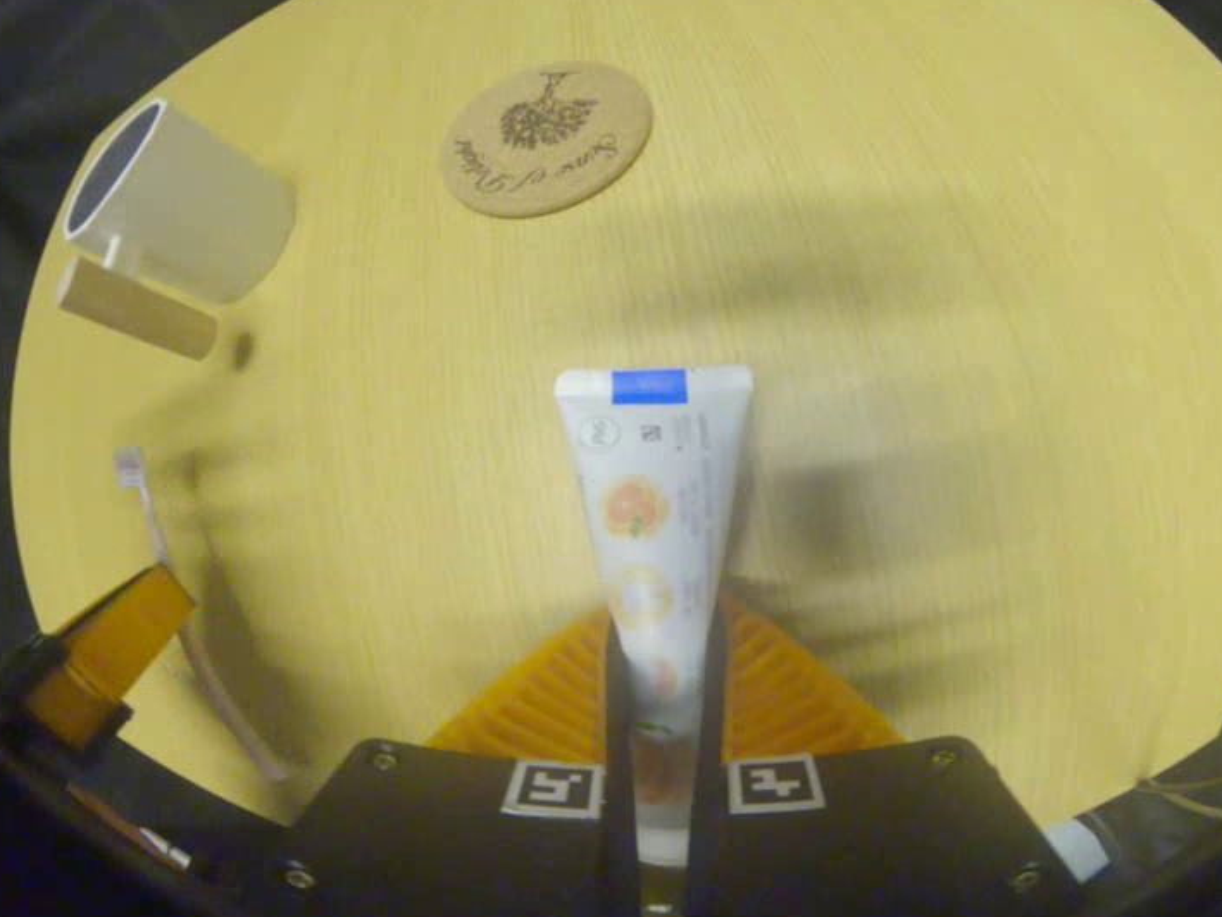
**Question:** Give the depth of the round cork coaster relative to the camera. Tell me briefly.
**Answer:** Roughly 8 inches.

